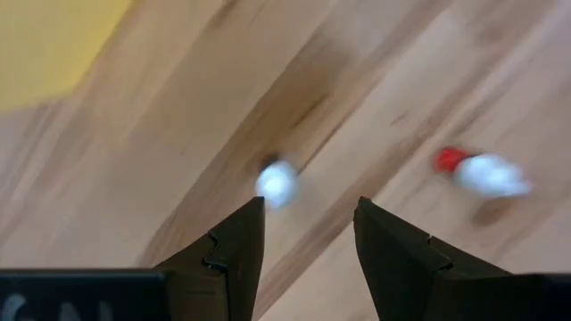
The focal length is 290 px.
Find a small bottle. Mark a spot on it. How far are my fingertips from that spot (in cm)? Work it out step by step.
Where the fingertips would meet: pixel (314, 213), depth ~ 11.0 cm
Small bottle: pixel (484, 173), depth ~ 13.6 cm
Ahead = object depth - fingertip depth = 13.6 - 11.0 = 2.6 cm
Right of the fingertips ~ 8.3 cm
Down from the fingertips ~ -1.4 cm
Straight-line distance = sqrt(ahead**2 + right**2 + down**2) = sqrt(2.6**2 + 8.3**2 + (-1.4)**2) = 8.8 cm
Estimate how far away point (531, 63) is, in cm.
15.9
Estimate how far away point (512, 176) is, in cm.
13.1
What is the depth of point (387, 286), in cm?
7.9
